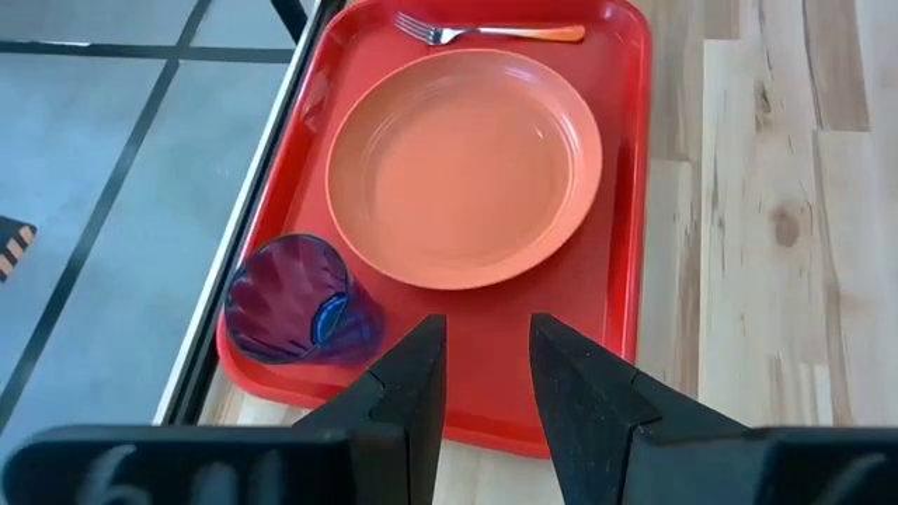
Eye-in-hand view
Query: Would moving the gripper 40 centimeters in its pointing direction leave it still before the small faceted tumbler?
Result: No
Query: What's the left-right separation from the fingertips to the small faceted tumbler? Give it in centimetres.
Result: left: 14.1
